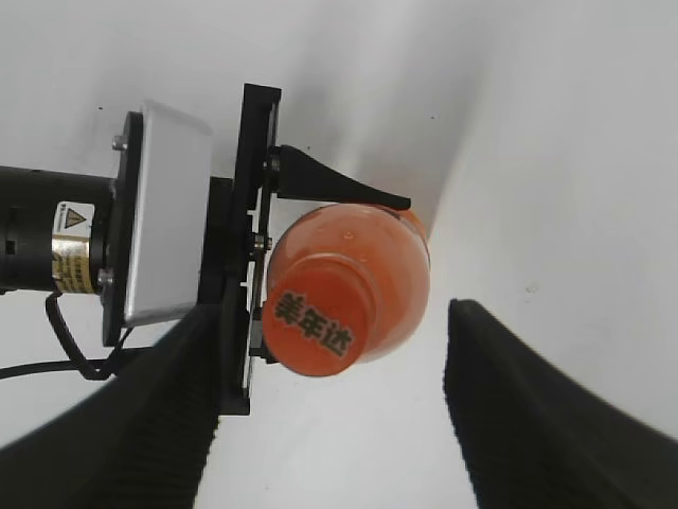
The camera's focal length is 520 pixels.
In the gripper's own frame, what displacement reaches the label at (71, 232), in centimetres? 11.5 centimetres left, 2.2 centimetres down, 11.6 centimetres forward
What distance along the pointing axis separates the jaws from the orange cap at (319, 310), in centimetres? 2.1 centimetres
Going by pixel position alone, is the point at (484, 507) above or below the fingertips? Below
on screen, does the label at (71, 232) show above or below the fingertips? Above
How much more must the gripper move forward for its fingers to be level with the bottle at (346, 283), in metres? 0.026 metres
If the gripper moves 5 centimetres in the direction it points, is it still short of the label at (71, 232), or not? Yep
